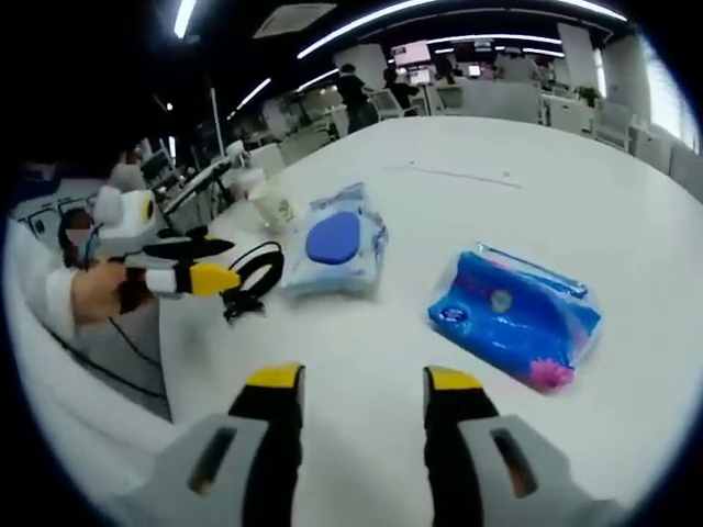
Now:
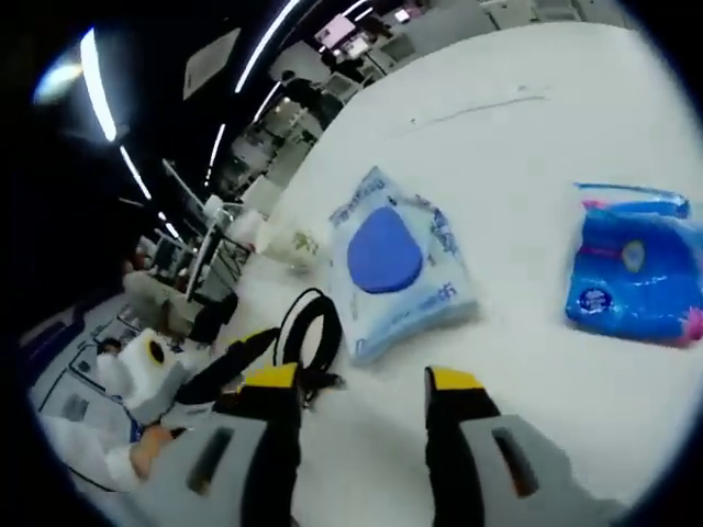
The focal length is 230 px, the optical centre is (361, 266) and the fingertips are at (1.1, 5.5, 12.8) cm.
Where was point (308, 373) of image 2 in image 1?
[241, 297]
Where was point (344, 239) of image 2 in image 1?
[313, 220]
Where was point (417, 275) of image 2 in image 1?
[348, 259]
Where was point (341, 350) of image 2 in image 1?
[272, 289]
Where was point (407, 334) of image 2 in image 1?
[322, 293]
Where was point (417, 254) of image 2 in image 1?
[355, 247]
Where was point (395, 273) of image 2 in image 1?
[334, 253]
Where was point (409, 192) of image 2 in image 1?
[373, 209]
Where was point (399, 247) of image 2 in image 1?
[345, 239]
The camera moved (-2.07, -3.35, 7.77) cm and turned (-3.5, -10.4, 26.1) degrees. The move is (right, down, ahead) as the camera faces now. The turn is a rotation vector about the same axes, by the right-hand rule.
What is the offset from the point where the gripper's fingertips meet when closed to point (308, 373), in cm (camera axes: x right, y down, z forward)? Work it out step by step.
Match in image 1: (241, 297)
Lens distortion: small
Corrected for the turn = (241, 297) rotated by (3.5, 10.4, -26.1) degrees = (310, 318)
Shift in y = 318 − 373 = -55 px
Pixels from centre = 318 − 266 = 52 px
Depth = (focal length × move down − pixels from centre × move ahead) ÷ shift = (230 × (-3.35) − 52 × 7.77) ÷ (-55) = (-770.5 − 404.04) ÷ (-55) = -1174.54 ÷ (-55) = 21.4 cm
Right of the camera ≈ -5.5 cm
Down from the camera ≈ 11.1 cm
From the fingertips = (right, down, depth) − fingertips = (-5.5, 11.1, 21.4) − (1.1, 5.5, 12.8) = (-6.6, 5.6, 8.6) cm
If I closed now, would that point be between the fingertips? no
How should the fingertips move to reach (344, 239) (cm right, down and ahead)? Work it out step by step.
Match in image 1: (313, 220)
Lens distortion: small
Corrected for the turn = (313, 220) rotated by (3.5, 10.4, -26.1) degrees = (336, 223)
Shift in y = 223 − 239 = -16 px
Pixels from centre = 223 − 266 = -43 px
Depth = (focal length × move down − pixels from centre × move ahead) ÷ shift = (230 × (-3.35) − (-43) × 7.77) ÷ (-16) = (-770.5 − (-334.11)) ÷ (-16) = -436.39 ÷ (-16) = 27.3 cm
Right of the camera = (x − centre x) × depth ÷ focal length = (344 − 361) × 27.3 ÷ 230 = -2.0 cm
Down from the camera = (y − centre y) × depth ÷ focal length = (239 − 266) × 27.3 ÷ 230 = -3.2 cm
From the fingertips = (right, down, depth) − fingertips = (-2.0, -3.2, 27.3) − (1.1, 5.5, 12.8) = (-3.1, -8.7, 14.5) cm
If I closed now, would that point be between the fingertips? no
